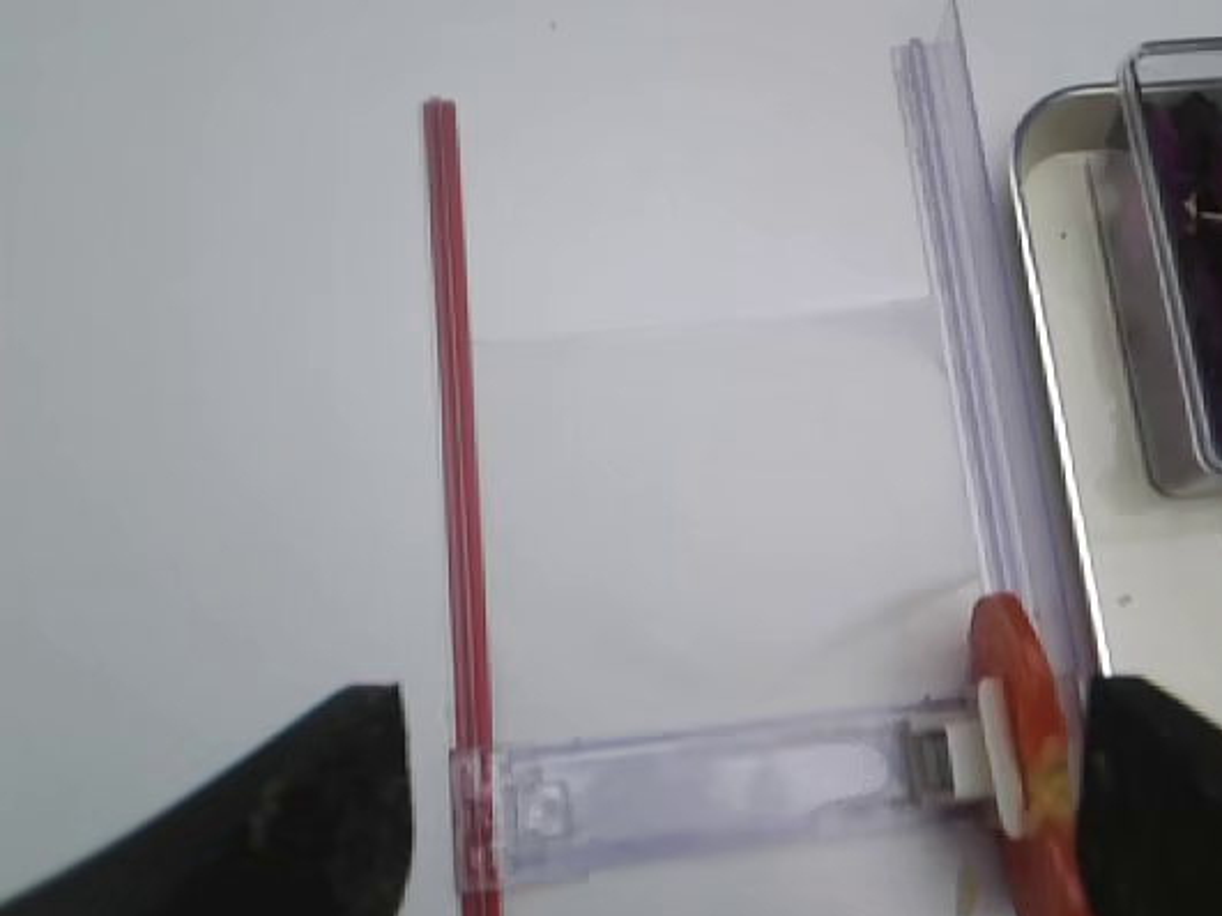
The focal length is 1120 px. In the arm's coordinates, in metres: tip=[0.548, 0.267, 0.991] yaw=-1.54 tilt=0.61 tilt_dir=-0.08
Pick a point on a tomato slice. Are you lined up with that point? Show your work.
Tomato slice: pixel (1041, 864)
Spot straight below the gripper: (681, 765)
Error right in the image: about 0.088 m
Error up in the image: about -0.025 m
Image right, in the arm's axes = (cos(yaw), sin(yaw)) = (cos(-1.54), sin(-1.54)) = (0.031, -1.000)
Image up, in the arm's axes = (-sin(yaw), cos(yaw)) = (1.000, 0.031)
Move = error right * image right + error up * image up = 0.088 * (0.031, -1.000) + (-0.025) * (1.000, 0.031) = (-0.022, -0.089) m
Target = tip + move = (0.548, 0.267) + (-0.022, -0.089) = (0.526, 0.178) m
Distance to move = sqrt((-0.022)^2 + (-0.089)^2) = 0.092 m
Lined up (within 0.02 m)? 0.092 >= 0.02, so no
